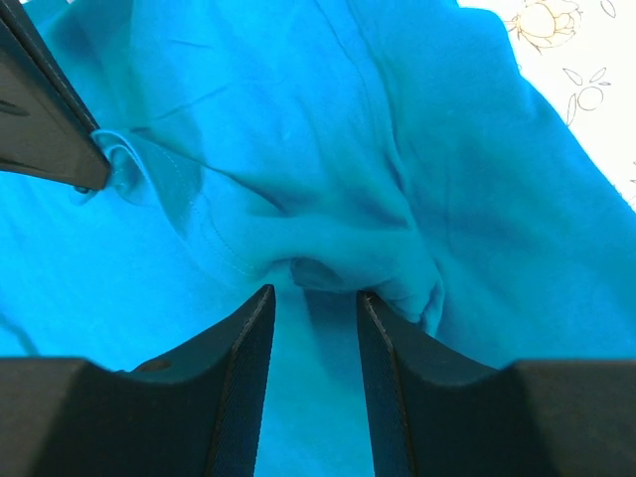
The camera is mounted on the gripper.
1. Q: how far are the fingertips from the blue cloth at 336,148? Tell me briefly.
Close to 5.6 cm.
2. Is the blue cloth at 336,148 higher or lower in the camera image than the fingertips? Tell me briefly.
The blue cloth at 336,148 is higher in the camera image.
